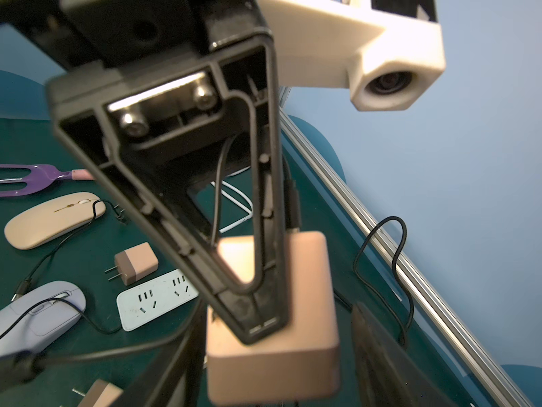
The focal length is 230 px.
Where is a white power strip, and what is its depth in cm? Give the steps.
Pixel: (149, 300)
Opposite edges: (146, 282), (162, 314)
Size in pixels = √((162 - 146)² + (314 - 282)²) = 36 px
True size ≈ 4.6 cm
Depth = focal length · true size / size in pixels = 230 · 4.6 / 36 = 29.4 cm
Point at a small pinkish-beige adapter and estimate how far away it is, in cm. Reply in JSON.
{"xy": [136, 262], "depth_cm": 33.6}
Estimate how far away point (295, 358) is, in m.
0.071
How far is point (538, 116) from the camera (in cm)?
33.2
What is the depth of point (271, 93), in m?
0.074
